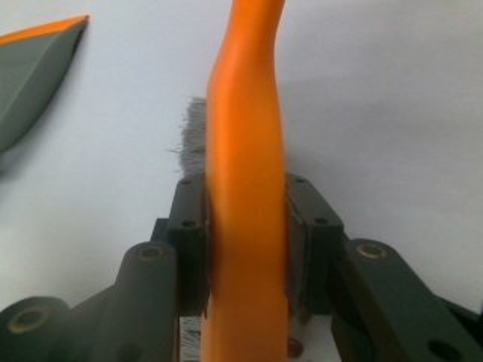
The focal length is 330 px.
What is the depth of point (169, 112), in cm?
19.2
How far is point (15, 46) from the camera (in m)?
0.325
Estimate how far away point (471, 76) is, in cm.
11.4
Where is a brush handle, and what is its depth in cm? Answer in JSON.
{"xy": [245, 328], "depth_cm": 7.9}
